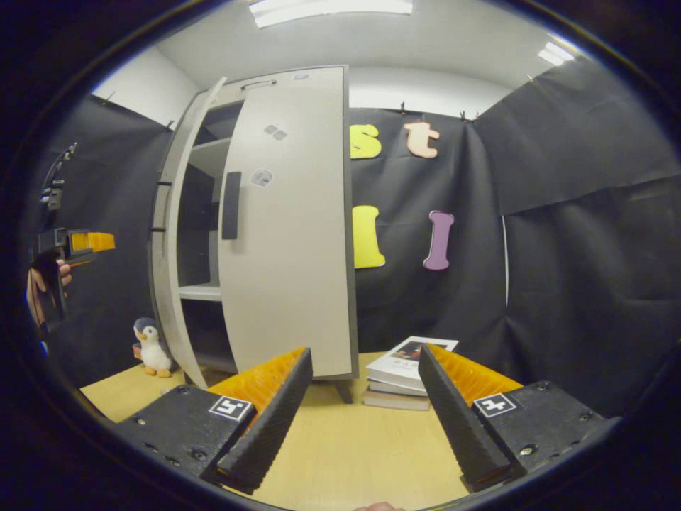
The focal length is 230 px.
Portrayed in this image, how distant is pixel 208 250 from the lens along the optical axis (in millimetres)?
770

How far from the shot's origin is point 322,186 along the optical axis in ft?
1.500

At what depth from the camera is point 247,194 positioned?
0.430 metres

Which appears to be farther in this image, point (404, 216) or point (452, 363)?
point (404, 216)

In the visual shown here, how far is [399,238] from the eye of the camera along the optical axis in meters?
0.945

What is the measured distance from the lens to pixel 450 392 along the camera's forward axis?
0.078 metres

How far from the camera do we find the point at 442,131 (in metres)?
0.994

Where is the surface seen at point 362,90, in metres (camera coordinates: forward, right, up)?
(1.107, 0.115, 1.226)

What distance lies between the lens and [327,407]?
464 mm

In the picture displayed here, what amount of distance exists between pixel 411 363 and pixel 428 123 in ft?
4.286

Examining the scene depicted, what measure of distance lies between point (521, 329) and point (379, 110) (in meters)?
1.491

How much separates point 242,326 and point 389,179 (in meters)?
0.894

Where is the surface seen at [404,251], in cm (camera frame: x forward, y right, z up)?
(94.4, 27.3, 2.0)

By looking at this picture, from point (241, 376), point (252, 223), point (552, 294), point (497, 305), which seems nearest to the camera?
point (241, 376)

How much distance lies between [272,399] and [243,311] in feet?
1.277

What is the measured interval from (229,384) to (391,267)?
0.902m

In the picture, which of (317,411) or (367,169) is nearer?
(317,411)

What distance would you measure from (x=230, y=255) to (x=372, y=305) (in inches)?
27.40

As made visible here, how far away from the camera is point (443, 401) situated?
0.082m

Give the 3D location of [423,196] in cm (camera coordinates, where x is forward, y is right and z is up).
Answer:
(96.0, 37.3, 30.7)

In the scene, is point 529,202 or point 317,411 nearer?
point 317,411

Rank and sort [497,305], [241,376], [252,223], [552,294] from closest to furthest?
[241,376] → [252,223] → [552,294] → [497,305]

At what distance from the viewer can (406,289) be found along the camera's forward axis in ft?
3.137
